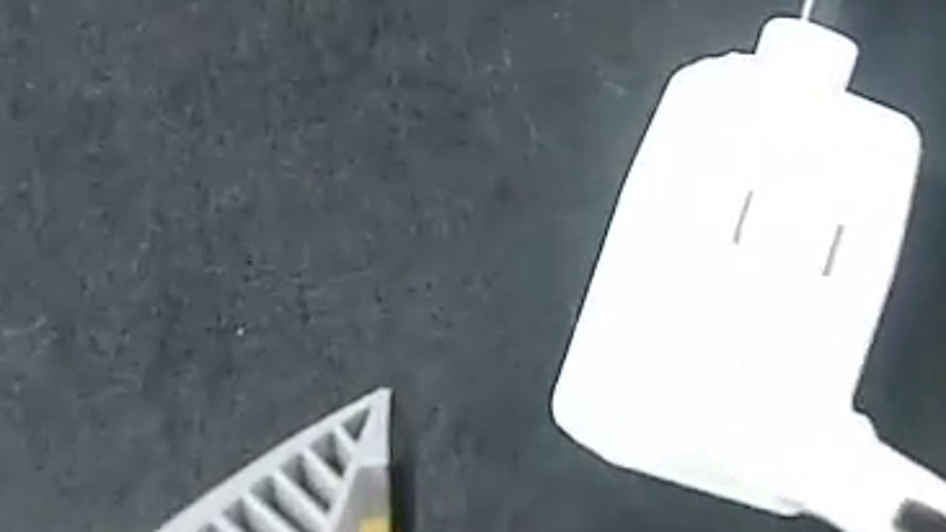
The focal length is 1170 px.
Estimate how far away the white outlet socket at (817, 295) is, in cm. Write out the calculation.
True size ≈ 4.7 cm
Edge pixels: (745, 505), (883, 108)
Size in the image = sqrt((883 - 745)^2 + (505 - 108)^2) = 420 px
Distance from the camera = focal length * true size / size in the image = 1170 * 4.7 / 420 = 13.1 cm
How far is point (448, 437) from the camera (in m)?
0.160
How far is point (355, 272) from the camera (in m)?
0.164
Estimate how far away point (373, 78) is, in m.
0.166
